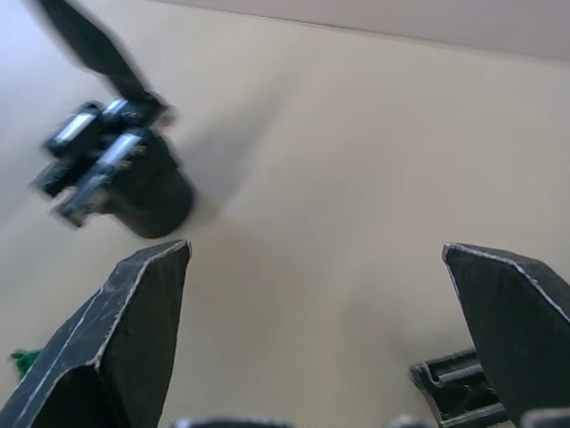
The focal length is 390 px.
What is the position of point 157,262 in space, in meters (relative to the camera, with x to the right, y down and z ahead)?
(-0.026, 0.010, 0.082)

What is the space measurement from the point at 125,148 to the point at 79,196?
0.101 feet

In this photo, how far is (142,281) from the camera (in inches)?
2.87

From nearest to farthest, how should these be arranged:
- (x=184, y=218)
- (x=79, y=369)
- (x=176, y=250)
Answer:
(x=79, y=369) → (x=176, y=250) → (x=184, y=218)

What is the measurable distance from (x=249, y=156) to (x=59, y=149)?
99 mm

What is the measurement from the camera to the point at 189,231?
0.22 m

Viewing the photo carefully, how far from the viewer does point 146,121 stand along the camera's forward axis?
20.1 cm

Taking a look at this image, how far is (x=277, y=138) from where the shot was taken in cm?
23.3

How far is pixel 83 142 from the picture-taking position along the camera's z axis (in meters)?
0.19

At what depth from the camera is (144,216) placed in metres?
0.21

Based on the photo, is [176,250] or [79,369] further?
[176,250]

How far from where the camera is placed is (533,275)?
0.07 metres

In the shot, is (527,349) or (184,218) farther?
(184,218)

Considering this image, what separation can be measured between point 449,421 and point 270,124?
0.585ft

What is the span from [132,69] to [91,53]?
0.02 m

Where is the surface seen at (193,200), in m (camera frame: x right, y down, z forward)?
(-0.053, -0.008, 0.229)

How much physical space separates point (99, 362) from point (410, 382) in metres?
0.12

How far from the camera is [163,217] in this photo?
0.715ft

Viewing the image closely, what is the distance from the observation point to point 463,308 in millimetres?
94

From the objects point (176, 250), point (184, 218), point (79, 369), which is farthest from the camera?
point (184, 218)

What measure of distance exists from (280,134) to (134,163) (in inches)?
3.41

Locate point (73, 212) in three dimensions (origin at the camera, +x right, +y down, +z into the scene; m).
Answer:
(-0.099, -0.001, 0.183)
